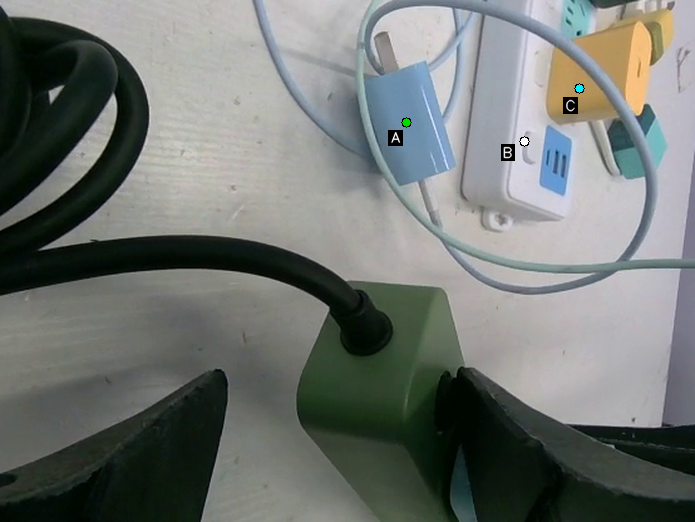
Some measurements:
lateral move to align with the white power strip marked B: 90 millimeters right
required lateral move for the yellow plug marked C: Right
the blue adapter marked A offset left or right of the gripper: 23 millimeters right
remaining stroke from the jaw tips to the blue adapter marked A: 90 millimeters
